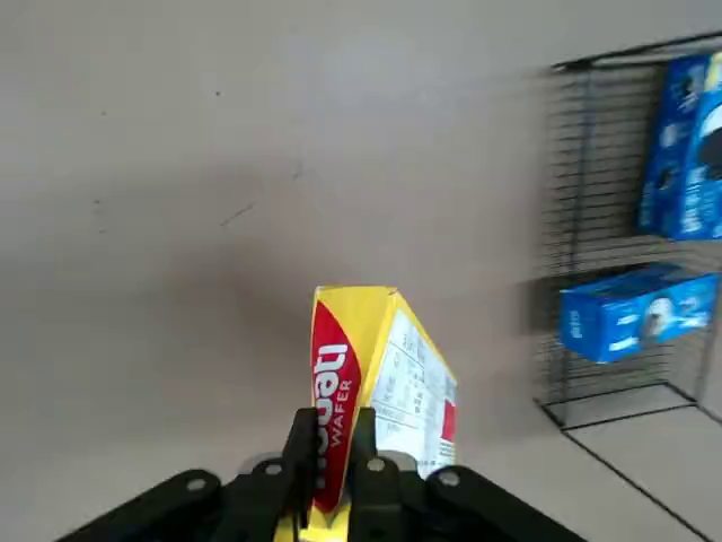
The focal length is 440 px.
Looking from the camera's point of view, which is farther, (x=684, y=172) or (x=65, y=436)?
(x=65, y=436)

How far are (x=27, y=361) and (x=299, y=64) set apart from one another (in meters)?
0.410

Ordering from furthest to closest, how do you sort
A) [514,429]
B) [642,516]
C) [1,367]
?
[642,516]
[514,429]
[1,367]

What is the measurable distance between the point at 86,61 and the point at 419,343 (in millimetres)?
378

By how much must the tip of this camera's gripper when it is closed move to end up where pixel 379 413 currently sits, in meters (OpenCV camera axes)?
(0.015, -0.002, 0.007)

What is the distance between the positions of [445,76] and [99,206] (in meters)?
0.351

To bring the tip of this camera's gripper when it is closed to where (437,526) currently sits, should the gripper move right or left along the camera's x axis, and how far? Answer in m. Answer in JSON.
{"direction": "right", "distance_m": 0.026}

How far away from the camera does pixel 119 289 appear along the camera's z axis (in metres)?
0.441

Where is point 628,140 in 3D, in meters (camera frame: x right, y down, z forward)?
(0.282, -0.141, 0.459)

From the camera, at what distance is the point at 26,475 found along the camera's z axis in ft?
1.623

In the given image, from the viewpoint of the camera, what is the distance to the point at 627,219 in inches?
19.30

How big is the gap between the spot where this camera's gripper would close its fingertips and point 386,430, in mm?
22

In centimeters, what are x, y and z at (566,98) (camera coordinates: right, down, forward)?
(20.6, -17.6, 43.8)

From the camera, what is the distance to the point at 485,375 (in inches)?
21.05

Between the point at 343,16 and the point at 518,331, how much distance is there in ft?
1.263

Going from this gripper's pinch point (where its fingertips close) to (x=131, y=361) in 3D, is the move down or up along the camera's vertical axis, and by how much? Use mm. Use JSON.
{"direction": "down", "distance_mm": 41}

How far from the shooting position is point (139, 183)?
1.347 ft

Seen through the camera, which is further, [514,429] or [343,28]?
[514,429]

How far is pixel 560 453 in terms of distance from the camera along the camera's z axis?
1.944 feet

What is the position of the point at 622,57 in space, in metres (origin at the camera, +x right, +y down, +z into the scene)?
(0.253, -0.211, 0.422)

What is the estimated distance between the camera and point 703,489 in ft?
2.137

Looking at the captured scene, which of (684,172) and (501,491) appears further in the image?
(684,172)

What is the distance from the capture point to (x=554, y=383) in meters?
0.549

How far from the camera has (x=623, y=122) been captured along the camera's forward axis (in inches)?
17.80

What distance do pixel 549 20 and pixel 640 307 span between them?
0.944 ft

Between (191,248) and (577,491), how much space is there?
2.016 feet

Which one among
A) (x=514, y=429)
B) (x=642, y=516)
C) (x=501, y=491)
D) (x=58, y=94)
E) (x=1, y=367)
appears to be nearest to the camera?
(x=501, y=491)
